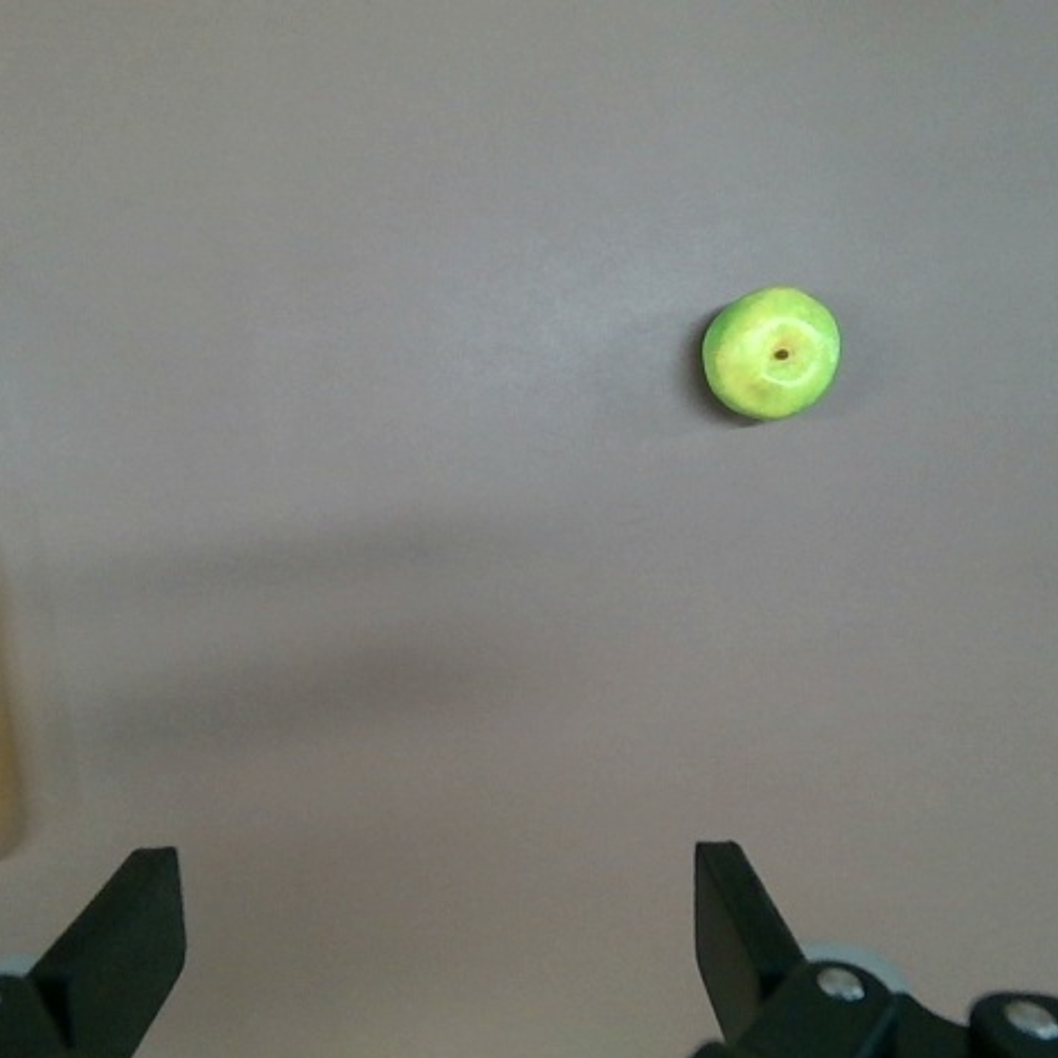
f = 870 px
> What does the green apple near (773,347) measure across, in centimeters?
Maybe 8.2 cm.
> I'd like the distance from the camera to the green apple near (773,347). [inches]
About 20.7 in.
